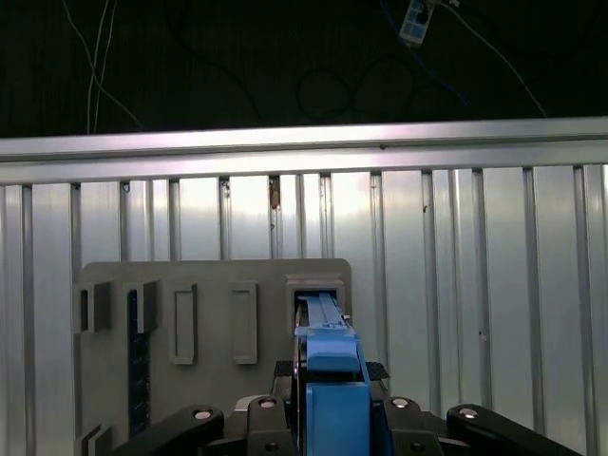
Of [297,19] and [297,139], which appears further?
[297,19]

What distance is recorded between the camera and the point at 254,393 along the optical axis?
0.282 m

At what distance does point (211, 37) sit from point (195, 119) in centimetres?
25.9

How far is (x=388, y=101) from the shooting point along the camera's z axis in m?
1.139

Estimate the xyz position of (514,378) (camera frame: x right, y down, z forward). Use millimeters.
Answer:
(165, 113, 290)

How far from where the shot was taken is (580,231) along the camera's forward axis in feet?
0.964

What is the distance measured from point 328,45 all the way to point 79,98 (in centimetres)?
79.3

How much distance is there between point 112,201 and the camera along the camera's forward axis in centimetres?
29.8

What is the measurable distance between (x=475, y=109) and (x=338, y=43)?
1.519 feet

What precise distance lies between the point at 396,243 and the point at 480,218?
0.228 ft

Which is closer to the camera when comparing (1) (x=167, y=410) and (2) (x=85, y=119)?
(1) (x=167, y=410)

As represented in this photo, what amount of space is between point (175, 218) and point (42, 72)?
123.8 centimetres

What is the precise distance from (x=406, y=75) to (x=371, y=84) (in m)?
0.107

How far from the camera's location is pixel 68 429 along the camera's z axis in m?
0.293

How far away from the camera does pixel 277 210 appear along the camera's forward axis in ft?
0.982

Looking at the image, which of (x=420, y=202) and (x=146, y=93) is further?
(x=146, y=93)

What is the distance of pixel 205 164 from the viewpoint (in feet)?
0.978

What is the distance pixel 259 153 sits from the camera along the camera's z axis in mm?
299

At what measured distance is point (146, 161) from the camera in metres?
0.299

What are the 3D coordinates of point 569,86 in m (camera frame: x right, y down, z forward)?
(0.814, -0.447, 1.134)

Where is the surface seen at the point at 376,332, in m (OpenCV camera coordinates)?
(0.058, 0.076, 0.292)
